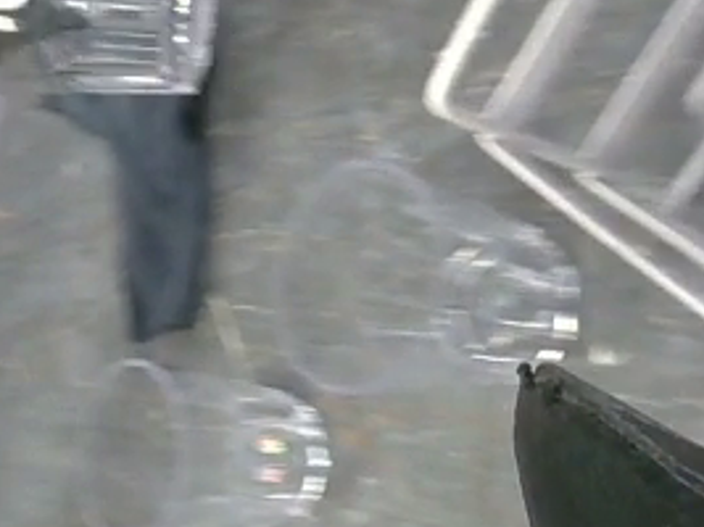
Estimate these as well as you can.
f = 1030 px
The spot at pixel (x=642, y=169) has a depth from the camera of 39.6cm.
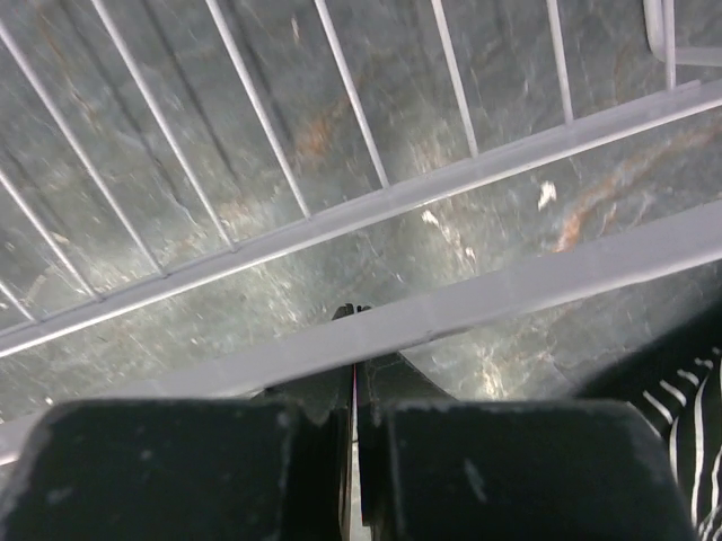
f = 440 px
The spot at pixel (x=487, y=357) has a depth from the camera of 21.7cm.
